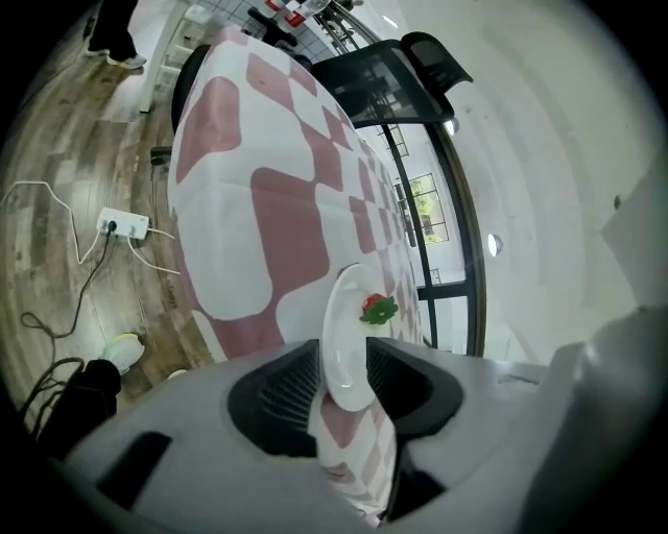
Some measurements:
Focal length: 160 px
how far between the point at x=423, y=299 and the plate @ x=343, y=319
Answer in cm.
Somewhere around 70.5 cm.
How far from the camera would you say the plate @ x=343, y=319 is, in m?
Roughly 0.157 m.
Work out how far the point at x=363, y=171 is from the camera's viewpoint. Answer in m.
Depth: 0.299 m.
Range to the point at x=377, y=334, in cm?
I'd estimate 22.2 cm.
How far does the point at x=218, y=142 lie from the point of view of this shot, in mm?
71 mm or so.
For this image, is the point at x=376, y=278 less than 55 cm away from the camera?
yes
